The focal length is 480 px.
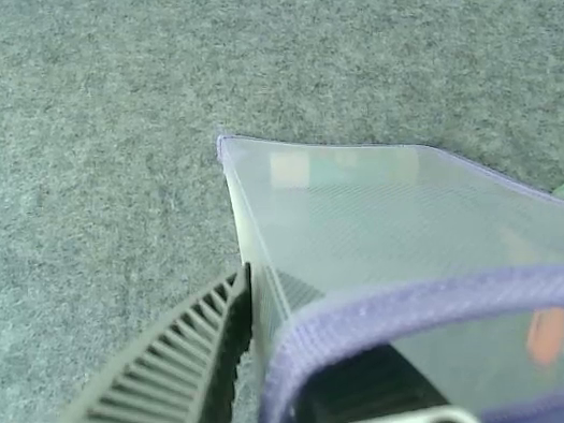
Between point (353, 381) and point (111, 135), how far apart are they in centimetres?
26.0

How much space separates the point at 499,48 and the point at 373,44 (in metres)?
0.082

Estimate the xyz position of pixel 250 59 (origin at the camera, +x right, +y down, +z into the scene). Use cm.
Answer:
(-2.1, -10.1, 32.1)

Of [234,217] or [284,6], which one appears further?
[284,6]

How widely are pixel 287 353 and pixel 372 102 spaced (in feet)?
0.789

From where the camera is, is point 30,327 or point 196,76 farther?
point 196,76

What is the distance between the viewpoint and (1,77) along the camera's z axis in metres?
0.325

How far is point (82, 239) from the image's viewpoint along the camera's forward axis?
0.287 meters

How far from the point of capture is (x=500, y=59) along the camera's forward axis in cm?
31.2

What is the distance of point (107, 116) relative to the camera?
0.312 m

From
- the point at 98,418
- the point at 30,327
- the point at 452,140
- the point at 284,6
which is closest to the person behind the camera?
the point at 98,418

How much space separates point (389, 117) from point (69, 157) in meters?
0.201

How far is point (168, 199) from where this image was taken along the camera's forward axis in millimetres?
293

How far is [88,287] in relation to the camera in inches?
10.98

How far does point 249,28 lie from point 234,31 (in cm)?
1.0

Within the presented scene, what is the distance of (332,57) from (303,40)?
24mm

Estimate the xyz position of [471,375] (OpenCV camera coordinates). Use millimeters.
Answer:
(91, 78, 233)

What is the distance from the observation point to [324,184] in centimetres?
25.0

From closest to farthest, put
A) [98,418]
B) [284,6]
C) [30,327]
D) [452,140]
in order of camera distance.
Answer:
[98,418], [30,327], [452,140], [284,6]

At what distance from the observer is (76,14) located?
338mm

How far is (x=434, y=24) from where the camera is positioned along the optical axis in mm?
323

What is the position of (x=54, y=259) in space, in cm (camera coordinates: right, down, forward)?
(-13.2, 2.8, 28.5)
